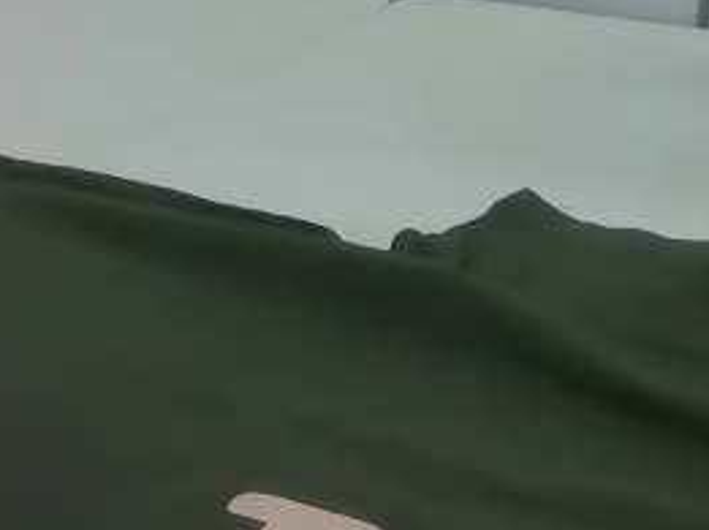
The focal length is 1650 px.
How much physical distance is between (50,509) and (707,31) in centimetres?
51.5

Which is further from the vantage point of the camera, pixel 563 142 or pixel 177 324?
pixel 563 142

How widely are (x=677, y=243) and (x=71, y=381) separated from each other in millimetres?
225

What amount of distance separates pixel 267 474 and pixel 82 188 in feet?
0.723

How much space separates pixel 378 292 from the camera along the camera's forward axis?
559mm

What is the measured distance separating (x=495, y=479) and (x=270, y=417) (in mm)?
73

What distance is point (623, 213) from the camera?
2.083 feet

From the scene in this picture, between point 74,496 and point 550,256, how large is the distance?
0.202 m

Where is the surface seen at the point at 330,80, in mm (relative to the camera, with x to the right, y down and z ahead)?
(-12, -88, 782)

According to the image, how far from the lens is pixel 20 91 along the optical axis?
76.5cm

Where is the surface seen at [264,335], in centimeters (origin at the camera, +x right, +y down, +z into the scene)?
(-2.9, 2.3, 54.1)

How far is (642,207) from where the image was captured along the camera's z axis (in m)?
0.641

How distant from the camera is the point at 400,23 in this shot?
2.840 feet

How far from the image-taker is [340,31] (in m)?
0.855

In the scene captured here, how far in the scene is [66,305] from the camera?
563 mm

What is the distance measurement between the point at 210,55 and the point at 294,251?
0.837ft

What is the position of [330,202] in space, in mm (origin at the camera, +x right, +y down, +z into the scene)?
(-10, -24, 647)

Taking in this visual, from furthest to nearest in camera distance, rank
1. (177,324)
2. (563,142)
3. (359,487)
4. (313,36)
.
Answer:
(313,36)
(563,142)
(177,324)
(359,487)

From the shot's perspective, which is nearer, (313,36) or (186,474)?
(186,474)

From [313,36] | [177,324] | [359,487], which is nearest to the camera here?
[359,487]

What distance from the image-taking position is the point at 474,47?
82.6 cm

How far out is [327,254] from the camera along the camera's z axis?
1.911 ft

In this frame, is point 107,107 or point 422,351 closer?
point 422,351
